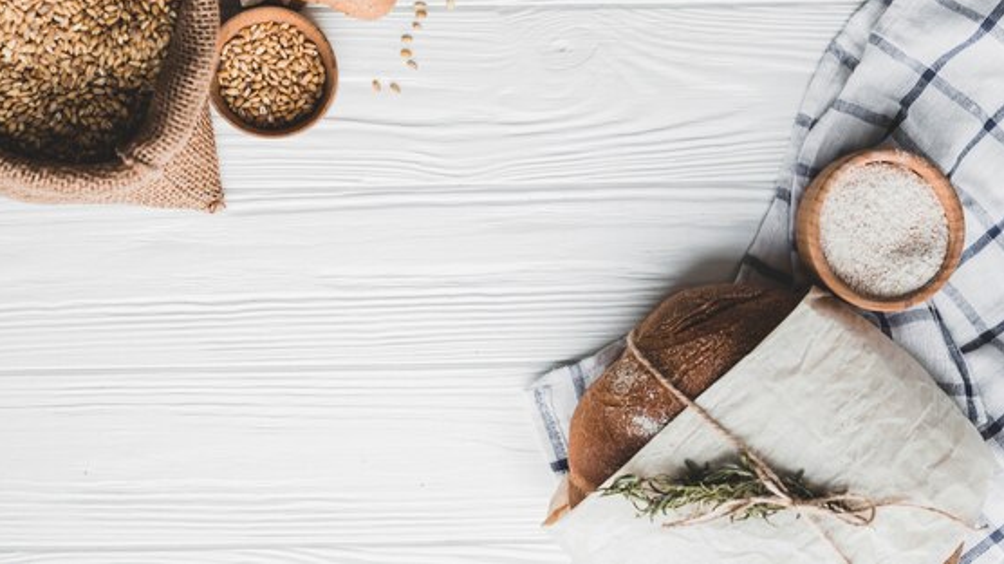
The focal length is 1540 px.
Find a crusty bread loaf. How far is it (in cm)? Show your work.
Location: (679, 358)
Edges: (569, 465), (757, 286)
Apparent size = √((757 - 569)² + (465 - 286)²) = 260 px
True size ≈ 14.3 cm
Depth = focal length · true size / apparent size = 1540 · 14.3 / 260 = 84.7 cm
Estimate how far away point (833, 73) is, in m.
0.92
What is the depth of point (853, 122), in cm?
90.9
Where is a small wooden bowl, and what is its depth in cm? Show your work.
Location: (815, 235)
Edges: (795, 230), (963, 225)
Apparent size = √((963 - 795)² + (230 - 225)²) = 168 px
True size ≈ 9.5 cm
Depth = focal length · true size / apparent size = 1540 · 9.5 / 168 = 87.1 cm
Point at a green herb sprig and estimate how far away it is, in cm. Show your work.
Location: (712, 490)
Edges: (604, 490), (831, 494)
Apparent size = √((831 - 604)² + (494 - 490)²) = 227 px
True size ≈ 12.1 cm
Depth = focal length · true size / apparent size = 1540 · 12.1 / 227 = 82.1 cm
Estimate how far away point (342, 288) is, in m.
0.94
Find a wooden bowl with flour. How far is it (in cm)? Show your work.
Location: (882, 228)
Edges: (800, 206), (961, 250)
Apparent size = √((961 - 800)² + (250 - 206)²) = 167 px
True size ≈ 9.4 cm
Depth = focal length · true size / apparent size = 1540 · 9.4 / 167 = 86.7 cm
